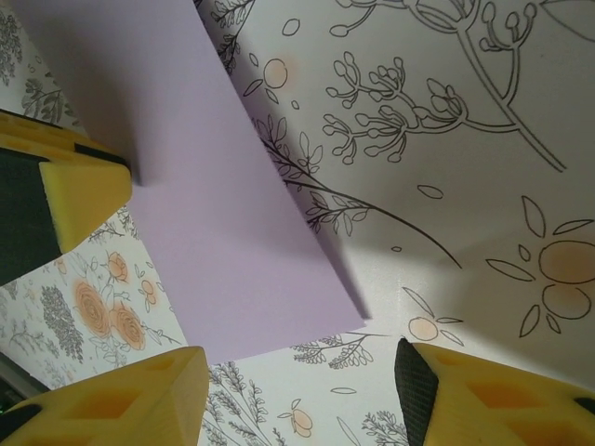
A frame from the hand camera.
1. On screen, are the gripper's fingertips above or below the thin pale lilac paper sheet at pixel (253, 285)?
The gripper's fingertips appear below the thin pale lilac paper sheet at pixel (253, 285) in the photo.
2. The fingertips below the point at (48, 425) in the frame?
No.
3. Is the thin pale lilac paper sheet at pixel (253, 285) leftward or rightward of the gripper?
Left for the thin pale lilac paper sheet.
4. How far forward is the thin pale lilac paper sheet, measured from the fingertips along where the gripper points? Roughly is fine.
Roughly 5 cm ahead of the tips.
